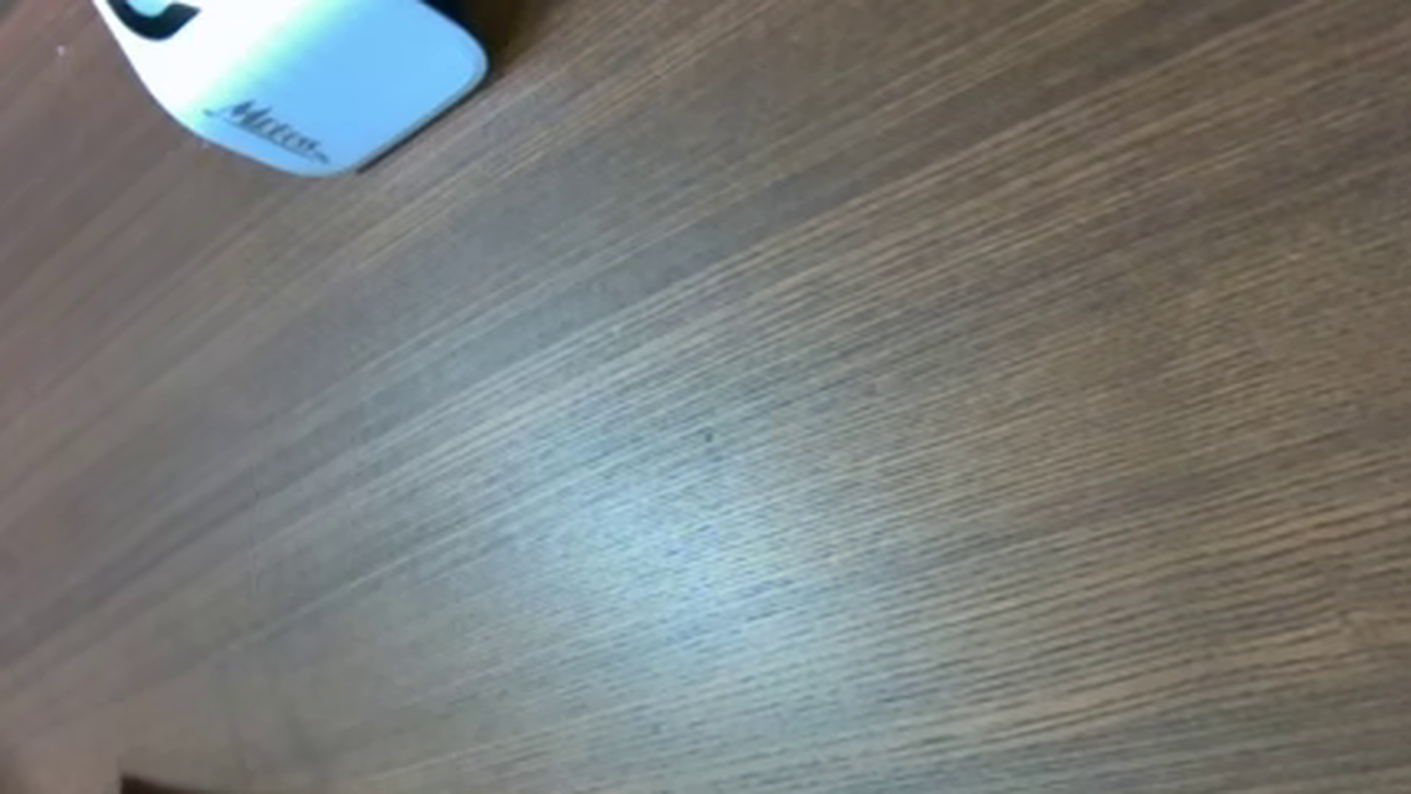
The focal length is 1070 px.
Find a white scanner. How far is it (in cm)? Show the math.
Location: (303, 60)
Edge pixels: (139, 72), (484, 72)
Size in pixels = 484 - 139 = 345 px
Actual size ≈ 9.5 cm
Depth = focal length × actual size / size in pixels = 1070 × 9.5 / 345 = 29.5 cm
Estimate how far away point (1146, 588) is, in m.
0.263
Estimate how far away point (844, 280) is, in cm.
28.7
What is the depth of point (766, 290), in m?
0.297
